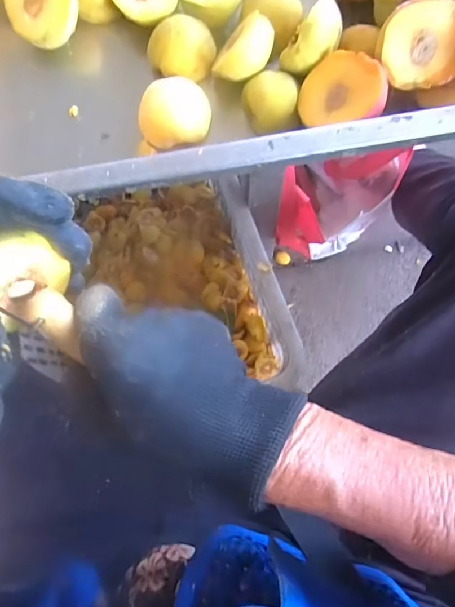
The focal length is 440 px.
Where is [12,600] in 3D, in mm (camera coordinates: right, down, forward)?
(-129, 178, 264)

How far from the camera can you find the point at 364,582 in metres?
0.293

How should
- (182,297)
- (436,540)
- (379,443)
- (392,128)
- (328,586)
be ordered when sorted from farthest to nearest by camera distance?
1. (182,297)
2. (392,128)
3. (328,586)
4. (379,443)
5. (436,540)

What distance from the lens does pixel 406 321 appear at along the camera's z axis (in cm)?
38.5

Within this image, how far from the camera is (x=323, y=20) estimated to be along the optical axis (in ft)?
1.159

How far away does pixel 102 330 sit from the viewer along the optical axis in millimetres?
213

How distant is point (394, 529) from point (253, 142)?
0.270 m

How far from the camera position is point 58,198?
0.697ft

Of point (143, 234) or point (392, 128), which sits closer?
point (392, 128)

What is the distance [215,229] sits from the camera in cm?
72.4

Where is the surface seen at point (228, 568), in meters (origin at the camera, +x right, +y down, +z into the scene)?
(0.000, 0.157, 0.261)

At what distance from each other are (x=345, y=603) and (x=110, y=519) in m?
0.182

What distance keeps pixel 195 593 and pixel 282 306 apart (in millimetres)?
308

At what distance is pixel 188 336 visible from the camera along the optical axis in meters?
0.223

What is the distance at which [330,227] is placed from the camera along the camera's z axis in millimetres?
673

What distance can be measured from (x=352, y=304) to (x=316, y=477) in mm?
605

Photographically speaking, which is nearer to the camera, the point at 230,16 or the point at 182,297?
the point at 230,16

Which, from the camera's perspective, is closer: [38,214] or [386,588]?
[38,214]

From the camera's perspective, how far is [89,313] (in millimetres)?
222

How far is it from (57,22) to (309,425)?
412 mm

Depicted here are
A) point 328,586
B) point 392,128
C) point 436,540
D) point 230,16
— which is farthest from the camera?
point 230,16

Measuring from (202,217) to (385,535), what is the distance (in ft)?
1.958

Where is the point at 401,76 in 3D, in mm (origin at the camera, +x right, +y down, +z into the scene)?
(138, -180, 348)
